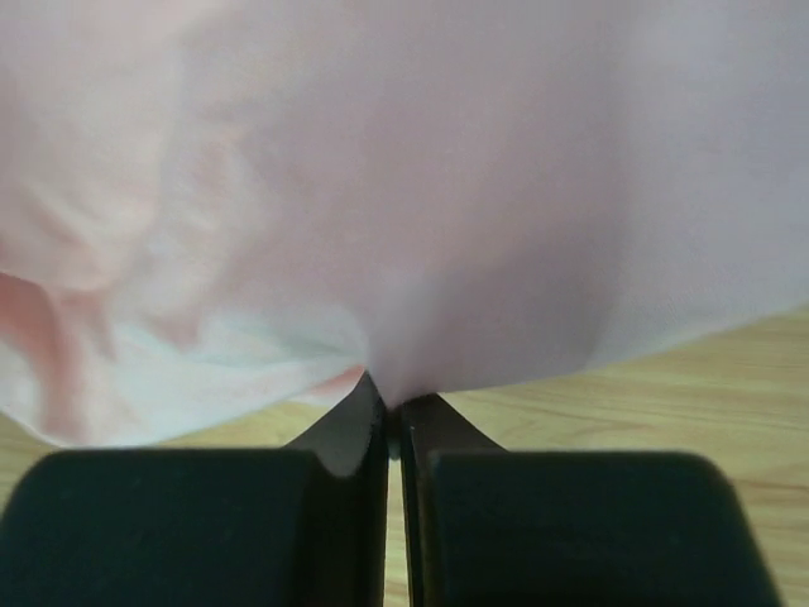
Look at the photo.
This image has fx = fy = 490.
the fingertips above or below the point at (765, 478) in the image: Above.
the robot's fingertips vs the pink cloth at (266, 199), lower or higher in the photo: Lower.
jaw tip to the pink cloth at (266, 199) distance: 8.1cm.
